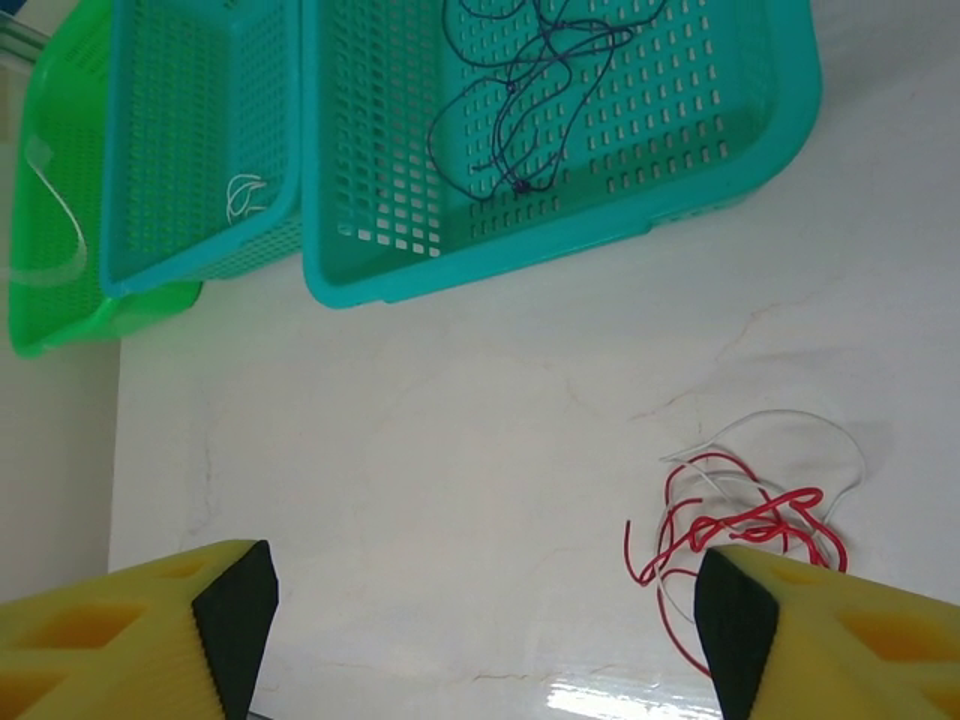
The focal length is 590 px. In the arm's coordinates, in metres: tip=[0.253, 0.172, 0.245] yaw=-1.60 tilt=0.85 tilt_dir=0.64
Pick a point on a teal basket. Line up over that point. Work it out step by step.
Teal basket: at (701, 108)
Where the gripper would land: (763, 495)
Error right in the image ≈ -0.015 m
Error up in the image ≈ 0.203 m
Image right, in the arm's axes = (cos(yaw), sin(yaw)) = (cos(-1.60), sin(-1.60)) = (-0.029, -1.000)
Image up, in the arm's axes = (-sin(yaw), cos(yaw)) = (1.000, -0.029)
Move = error right * image right + error up * image up = -0.015 * (-0.029, -1.000) + 0.203 * (1.000, -0.029) = (0.203, 0.009) m
New position = tip + move = (0.253, 0.172) + (0.203, 0.009) = (0.456, 0.181) m
Length of the move = sqrt(0.203^2 + 0.009^2) = 0.203 m
Lined up already (within 0.02 m)? 0.203 >= 0.02, so no
